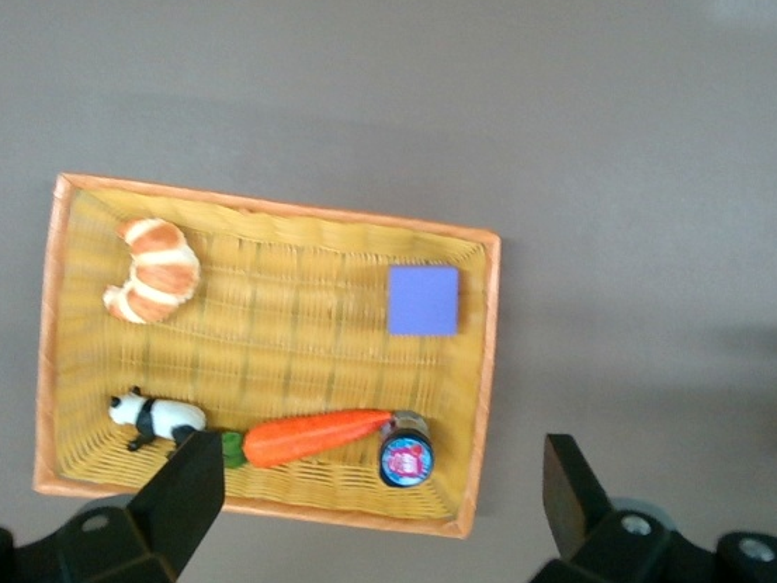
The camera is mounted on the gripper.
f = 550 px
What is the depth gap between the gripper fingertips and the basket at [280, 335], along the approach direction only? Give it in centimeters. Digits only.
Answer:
37.4
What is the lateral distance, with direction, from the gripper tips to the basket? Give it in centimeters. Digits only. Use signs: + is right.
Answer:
-12.7
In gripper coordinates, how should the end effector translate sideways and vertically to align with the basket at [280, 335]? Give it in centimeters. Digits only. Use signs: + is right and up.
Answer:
(-12.7, -4.5)
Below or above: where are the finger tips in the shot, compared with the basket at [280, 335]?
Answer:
below
